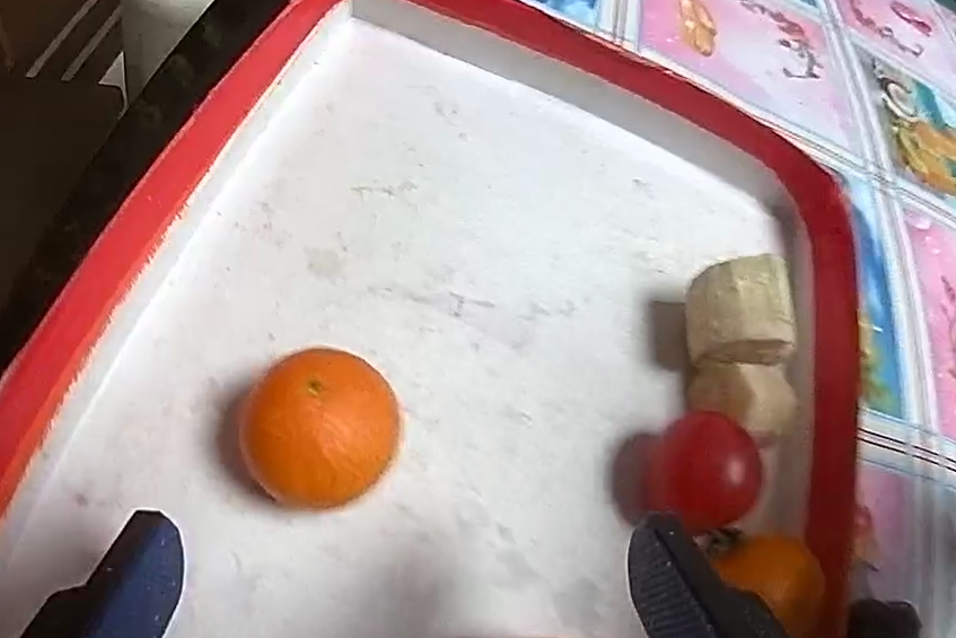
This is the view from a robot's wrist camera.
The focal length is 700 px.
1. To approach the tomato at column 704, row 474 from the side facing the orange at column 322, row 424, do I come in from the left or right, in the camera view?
left
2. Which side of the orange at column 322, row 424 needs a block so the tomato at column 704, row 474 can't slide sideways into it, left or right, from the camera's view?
right
